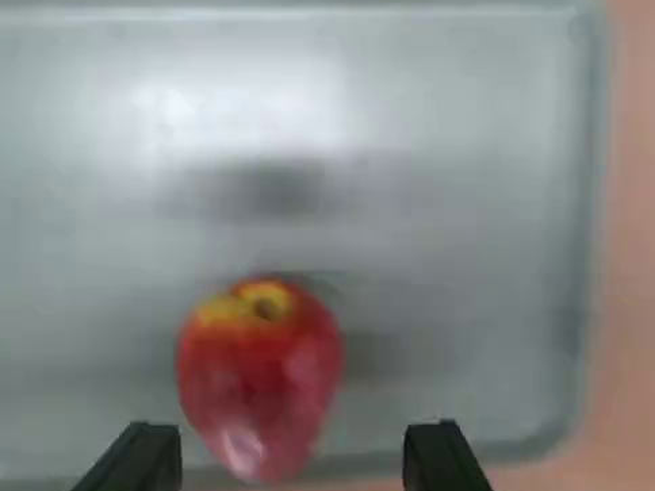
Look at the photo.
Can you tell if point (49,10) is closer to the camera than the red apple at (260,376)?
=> No
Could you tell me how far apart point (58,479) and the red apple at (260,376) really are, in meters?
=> approx 0.157 m
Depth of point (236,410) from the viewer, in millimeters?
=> Roughly 205 mm.
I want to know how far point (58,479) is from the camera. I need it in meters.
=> Looks like 0.276 m.
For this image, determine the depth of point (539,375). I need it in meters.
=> It's 0.293 m away.
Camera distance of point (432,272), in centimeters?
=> It's roughly 27.5 cm from the lens.
